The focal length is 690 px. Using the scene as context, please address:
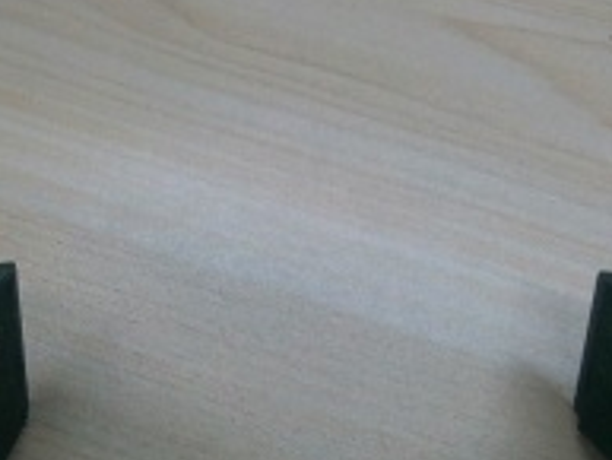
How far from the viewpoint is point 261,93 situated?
96 millimetres

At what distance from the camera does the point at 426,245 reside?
0.279ft

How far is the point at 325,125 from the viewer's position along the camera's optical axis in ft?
0.308

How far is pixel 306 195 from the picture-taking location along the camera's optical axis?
0.087 metres

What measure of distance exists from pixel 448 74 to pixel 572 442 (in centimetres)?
5.2

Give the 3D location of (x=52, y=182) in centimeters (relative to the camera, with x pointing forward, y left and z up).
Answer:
(8.5, 3.2, 0.6)

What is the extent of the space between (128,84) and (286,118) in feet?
0.075

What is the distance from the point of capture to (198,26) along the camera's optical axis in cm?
10.2

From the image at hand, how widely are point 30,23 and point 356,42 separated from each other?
48 mm

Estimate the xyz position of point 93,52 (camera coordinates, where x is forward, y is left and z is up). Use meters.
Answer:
(0.098, 0.031, 0.026)

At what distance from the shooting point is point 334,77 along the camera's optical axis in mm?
99

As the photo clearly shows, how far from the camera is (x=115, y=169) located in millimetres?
87

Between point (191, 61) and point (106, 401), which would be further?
point (191, 61)

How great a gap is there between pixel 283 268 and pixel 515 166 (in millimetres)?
34

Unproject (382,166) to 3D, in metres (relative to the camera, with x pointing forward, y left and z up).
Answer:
(0.091, -0.010, 0.008)

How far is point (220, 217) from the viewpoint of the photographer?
8.5 cm

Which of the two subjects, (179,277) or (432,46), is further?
(432,46)

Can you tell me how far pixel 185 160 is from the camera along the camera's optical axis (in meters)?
0.089

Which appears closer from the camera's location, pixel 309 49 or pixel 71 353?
pixel 71 353

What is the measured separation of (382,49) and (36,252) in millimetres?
56
